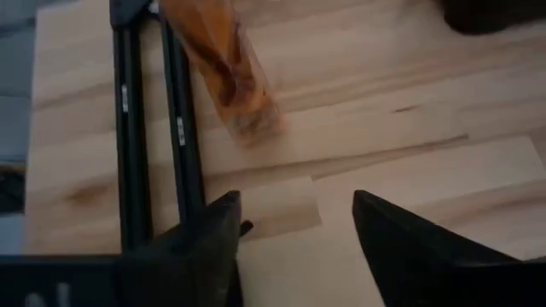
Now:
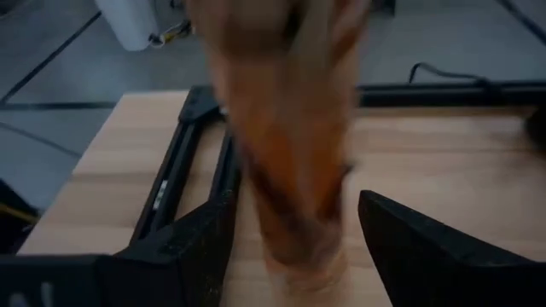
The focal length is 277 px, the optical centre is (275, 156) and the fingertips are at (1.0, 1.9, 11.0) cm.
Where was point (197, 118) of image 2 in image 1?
[129, 22]
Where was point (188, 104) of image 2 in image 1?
[114, 8]
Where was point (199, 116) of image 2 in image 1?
[130, 19]
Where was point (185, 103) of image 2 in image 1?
[111, 7]
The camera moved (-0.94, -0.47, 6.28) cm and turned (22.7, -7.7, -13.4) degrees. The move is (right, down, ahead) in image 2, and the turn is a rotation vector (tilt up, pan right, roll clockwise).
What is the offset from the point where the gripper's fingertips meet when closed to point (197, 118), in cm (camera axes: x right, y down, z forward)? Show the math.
Match in image 1: (129, 22)
Lens distortion: small
Corrected for the turn = (129, 22) rotated by (-22.7, 7.7, 13.4) degrees = (204, 123)
Shift in x = 204 - 197 = 7 px, too small to triangulate
Depth by eye ≈ 29.1 cm
Right of the camera = (x - centre x) * depth / focal length = (197 - 275) * 29.1 / 277 = -8.2 cm
Down from the camera = (y - centre y) * depth / focal length = (118 - 156) * 29.1 / 277 = -4.0 cm
Offset = (right, down, depth) - fingertips = (-8.2, -4.0, 29.1) - (1.0, 1.9, 11.0) = (-9.2, -5.9, 18.1) cm
Between the fingers? no
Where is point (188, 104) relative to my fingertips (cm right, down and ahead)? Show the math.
Match in image 1: (114, 8)
Lens distortion: small
Corrected for the turn = (114, 8) rotated by (-22.7, 7.7, 13.4) degrees = (197, 111)
Shift in x = 197 - 188 = 9 px, too small to triangulate
Depth by eye ≈ 30.5 cm
Right of the camera = (x - centre x) * depth / focal length = (188 - 275) * 30.5 / 277 = -9.6 cm
Down from the camera = (y - centre y) * depth / focal length = (104 - 156) * 30.5 / 277 = -5.7 cm
Offset = (right, down, depth) - fingertips = (-9.6, -5.7, 30.5) - (1.0, 1.9, 11.0) = (-10.6, -7.6, 19.5) cm
Between the fingers? no
